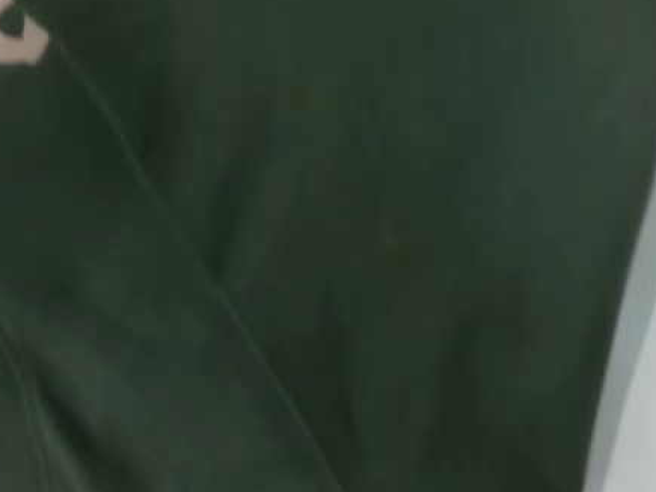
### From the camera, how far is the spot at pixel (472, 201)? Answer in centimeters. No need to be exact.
The depth is 24 cm.

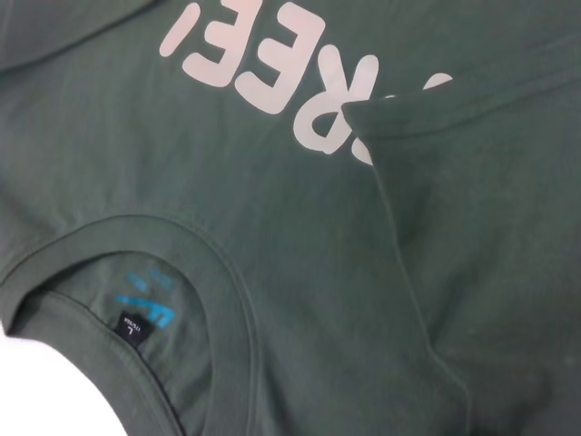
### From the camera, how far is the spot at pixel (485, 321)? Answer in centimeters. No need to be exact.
The depth is 21 cm.

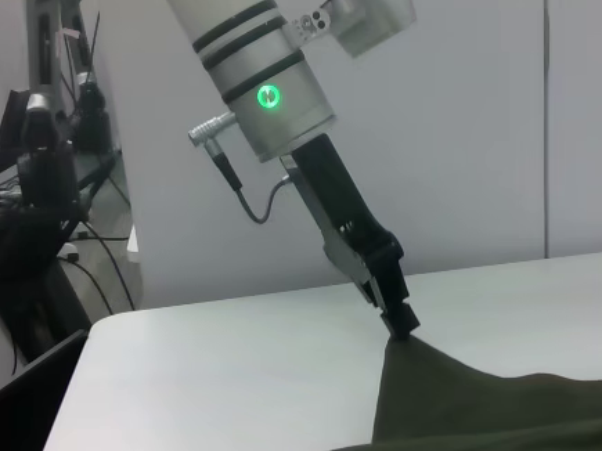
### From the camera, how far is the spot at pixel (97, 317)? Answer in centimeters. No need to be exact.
The depth is 181 cm.

